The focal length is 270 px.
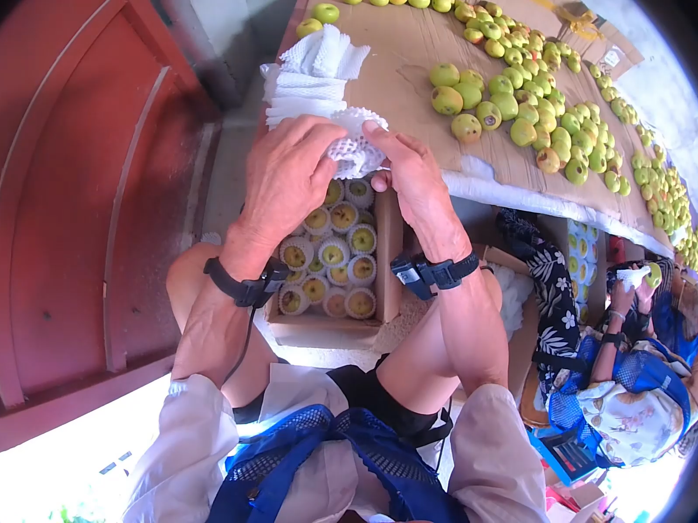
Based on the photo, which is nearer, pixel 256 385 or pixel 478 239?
pixel 256 385

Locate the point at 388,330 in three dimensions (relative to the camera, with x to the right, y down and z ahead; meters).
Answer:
(0.123, 0.211, 0.808)

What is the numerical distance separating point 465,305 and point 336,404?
30.3cm

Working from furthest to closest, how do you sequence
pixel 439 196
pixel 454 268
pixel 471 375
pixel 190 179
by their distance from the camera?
pixel 190 179
pixel 471 375
pixel 454 268
pixel 439 196

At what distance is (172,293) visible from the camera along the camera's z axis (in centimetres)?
31.3

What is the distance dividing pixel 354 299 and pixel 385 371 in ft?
0.734

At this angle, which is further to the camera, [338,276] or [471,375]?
[338,276]

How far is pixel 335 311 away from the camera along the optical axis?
0.696 meters

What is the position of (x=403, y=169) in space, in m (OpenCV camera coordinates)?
(0.056, -0.093, 0.255)

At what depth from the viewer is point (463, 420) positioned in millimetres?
276

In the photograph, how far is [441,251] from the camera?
0.937 feet

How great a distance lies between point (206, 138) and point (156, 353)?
0.725 meters

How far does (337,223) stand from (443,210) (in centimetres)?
44.6

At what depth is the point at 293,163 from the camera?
23.2cm

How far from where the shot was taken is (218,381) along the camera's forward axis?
11.96 inches

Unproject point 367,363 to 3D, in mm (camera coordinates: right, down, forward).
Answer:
(62, 317, 789)

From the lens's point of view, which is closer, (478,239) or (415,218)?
(415,218)

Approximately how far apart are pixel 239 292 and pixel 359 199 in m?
0.478

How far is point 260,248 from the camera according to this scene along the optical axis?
270 mm

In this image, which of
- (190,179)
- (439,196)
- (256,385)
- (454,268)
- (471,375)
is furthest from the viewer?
(190,179)

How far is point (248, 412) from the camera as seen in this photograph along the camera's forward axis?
0.383 m

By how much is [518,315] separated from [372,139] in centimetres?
70.9

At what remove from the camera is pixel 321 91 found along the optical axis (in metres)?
0.409
